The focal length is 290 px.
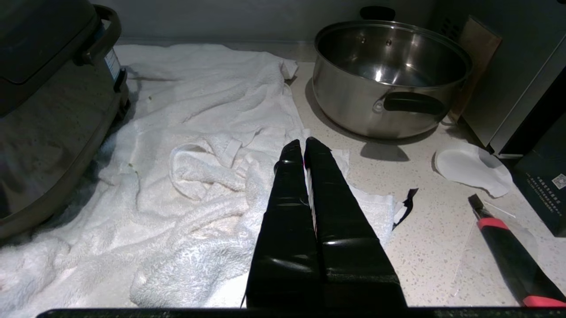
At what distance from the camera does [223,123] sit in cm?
45.7

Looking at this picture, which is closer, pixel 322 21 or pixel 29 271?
pixel 29 271

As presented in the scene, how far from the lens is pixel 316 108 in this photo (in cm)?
49.8

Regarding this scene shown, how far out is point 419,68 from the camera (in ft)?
1.676

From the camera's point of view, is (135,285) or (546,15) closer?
(135,285)

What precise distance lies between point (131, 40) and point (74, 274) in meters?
0.539

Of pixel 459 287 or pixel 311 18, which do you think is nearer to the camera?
pixel 459 287

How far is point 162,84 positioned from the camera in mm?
533

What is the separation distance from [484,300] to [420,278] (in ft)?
0.206

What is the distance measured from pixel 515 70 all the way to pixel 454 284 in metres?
0.279

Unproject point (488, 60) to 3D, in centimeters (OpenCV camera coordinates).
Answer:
(29.4, -14.0, 40.6)

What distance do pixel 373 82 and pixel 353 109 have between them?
5.2 centimetres

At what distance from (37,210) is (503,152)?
0.563 meters

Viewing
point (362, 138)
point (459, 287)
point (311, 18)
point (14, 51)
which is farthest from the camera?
point (311, 18)

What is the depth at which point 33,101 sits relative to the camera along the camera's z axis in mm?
268

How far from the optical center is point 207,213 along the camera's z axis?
1.064 ft

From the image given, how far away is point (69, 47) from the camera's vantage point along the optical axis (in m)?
0.310

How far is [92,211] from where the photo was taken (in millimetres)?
336

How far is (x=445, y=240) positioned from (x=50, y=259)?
42.8 cm

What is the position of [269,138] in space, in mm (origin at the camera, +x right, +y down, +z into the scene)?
(-20, -30, 429)

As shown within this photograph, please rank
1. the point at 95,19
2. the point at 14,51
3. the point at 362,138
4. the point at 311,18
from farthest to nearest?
1. the point at 311,18
2. the point at 362,138
3. the point at 95,19
4. the point at 14,51

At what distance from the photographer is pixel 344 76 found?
394 millimetres

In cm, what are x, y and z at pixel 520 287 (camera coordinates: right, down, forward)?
(24.2, 13.2, 28.8)
